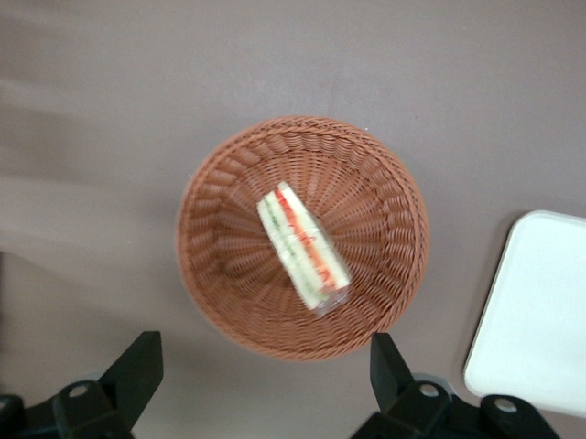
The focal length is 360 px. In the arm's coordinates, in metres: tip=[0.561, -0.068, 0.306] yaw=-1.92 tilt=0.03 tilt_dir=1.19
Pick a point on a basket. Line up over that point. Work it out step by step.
Basket: at (351, 182)
Spot straight below the gripper: (288, 240)
Error right in the picture ≈ 0.074 m
Error up in the picture ≈ 0.057 m
Picture right, in the arm's axes = (cos(yaw), sin(yaw)) = (cos(-1.92), sin(-1.92)) = (-0.342, -0.940)
Picture up, in the arm's axes = (-sin(yaw), cos(yaw)) = (0.940, -0.342)
Move = error right * picture right + error up * picture up = 0.074 * (-0.342, -0.940) + 0.057 * (0.940, -0.342) = (0.028, -0.089) m
Goal = tip + move = (0.561, -0.068) + (0.028, -0.089) = (0.589, -0.157) m
Length of the move = sqrt(0.028^2 + (-0.089)^2) = 0.093 m
Lined up already (within 0.02 m)? 0.093 >= 0.02, so no
